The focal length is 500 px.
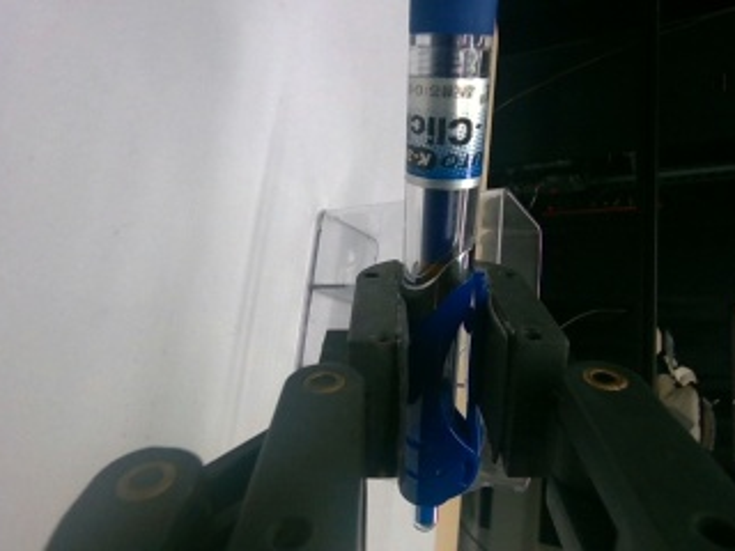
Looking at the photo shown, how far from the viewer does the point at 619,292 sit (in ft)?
5.068

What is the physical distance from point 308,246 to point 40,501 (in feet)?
0.488

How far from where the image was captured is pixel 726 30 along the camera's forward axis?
1529 millimetres

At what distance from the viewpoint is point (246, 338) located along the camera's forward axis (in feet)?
0.729

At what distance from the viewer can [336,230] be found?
10.10 inches

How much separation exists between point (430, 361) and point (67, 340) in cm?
13.3

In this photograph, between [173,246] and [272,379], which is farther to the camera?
[272,379]

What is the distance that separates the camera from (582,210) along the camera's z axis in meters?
1.731

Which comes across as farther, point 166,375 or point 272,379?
point 272,379

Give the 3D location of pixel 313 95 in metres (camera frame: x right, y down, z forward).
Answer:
(-0.028, -0.094, 0.262)

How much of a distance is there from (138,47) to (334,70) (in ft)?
0.390

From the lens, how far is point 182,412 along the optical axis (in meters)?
0.195

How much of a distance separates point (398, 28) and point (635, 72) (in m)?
1.412

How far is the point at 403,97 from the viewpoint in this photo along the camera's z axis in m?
0.340

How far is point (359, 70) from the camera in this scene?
297 mm

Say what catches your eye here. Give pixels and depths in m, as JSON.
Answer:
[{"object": "blue plastic click pen", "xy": [446, 230], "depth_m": 0.080}]

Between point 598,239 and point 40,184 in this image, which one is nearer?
point 40,184

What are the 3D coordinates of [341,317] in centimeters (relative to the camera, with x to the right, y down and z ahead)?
(-1.3, 2.1, 25.3)
